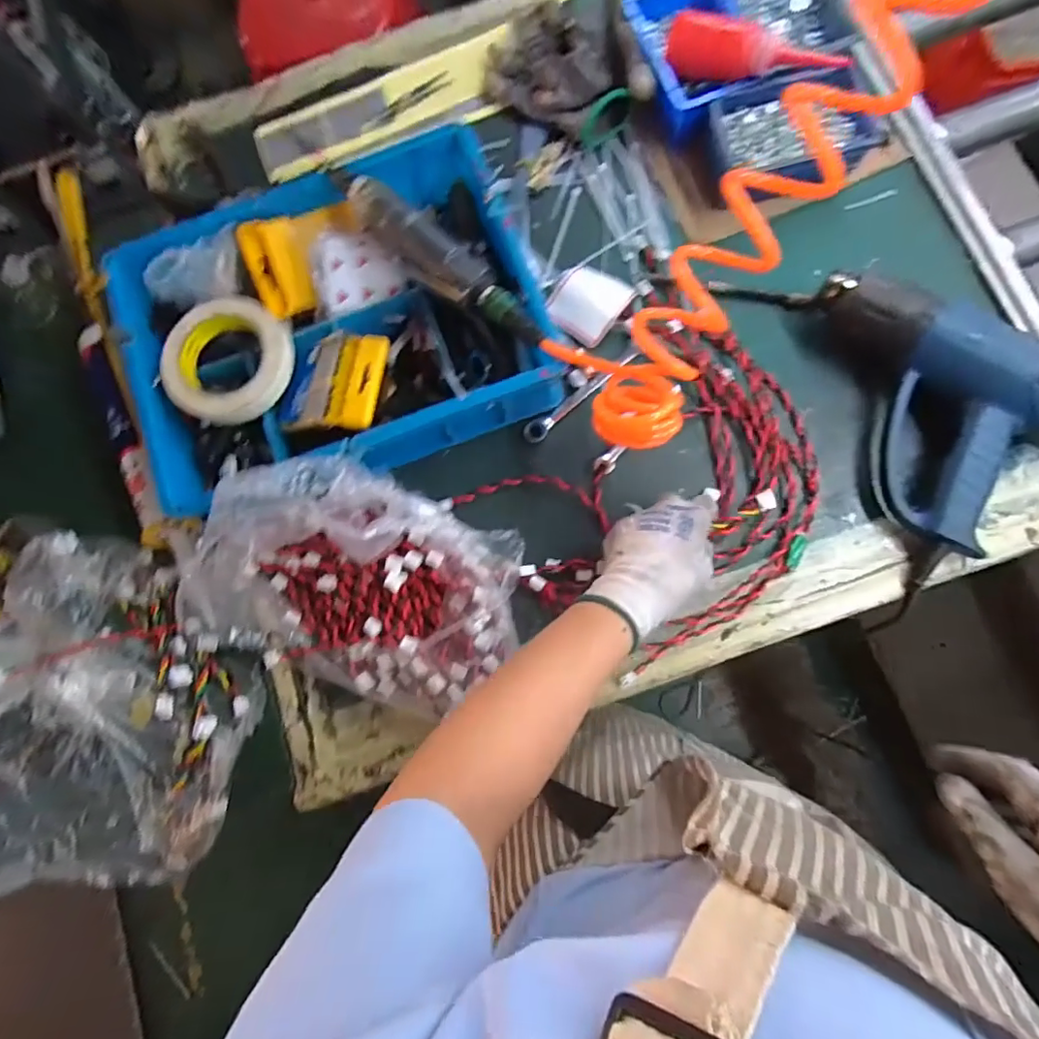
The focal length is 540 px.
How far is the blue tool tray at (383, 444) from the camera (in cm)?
50.7
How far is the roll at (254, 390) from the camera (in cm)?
49.0
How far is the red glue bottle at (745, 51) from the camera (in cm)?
52.2
